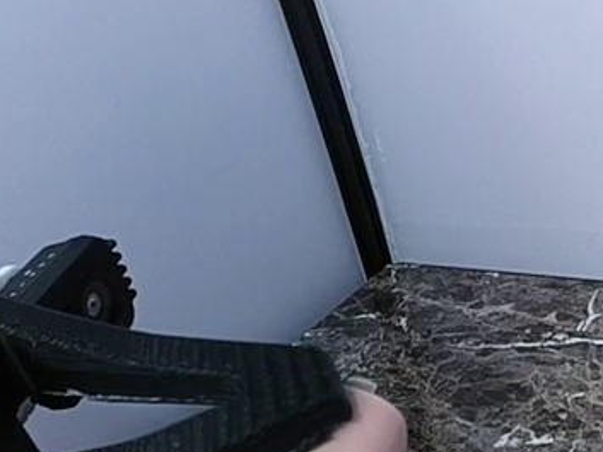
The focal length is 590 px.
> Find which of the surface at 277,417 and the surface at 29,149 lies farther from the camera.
I'd go with the surface at 29,149.
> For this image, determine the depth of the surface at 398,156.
It's 70 cm away.
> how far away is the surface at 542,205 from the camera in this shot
About 59 cm.
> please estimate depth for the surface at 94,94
Looks like 52 cm.
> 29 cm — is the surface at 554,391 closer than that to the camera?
no
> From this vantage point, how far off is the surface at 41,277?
The surface at 41,277 sits about 16 cm away.
